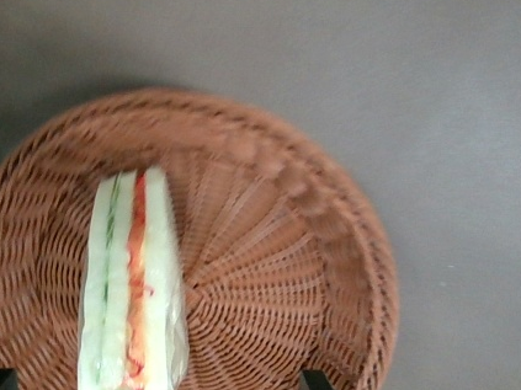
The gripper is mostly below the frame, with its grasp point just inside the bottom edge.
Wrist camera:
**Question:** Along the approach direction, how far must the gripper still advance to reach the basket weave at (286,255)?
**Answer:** The basket weave at (286,255) is 176 mm ahead.

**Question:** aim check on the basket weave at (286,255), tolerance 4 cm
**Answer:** no

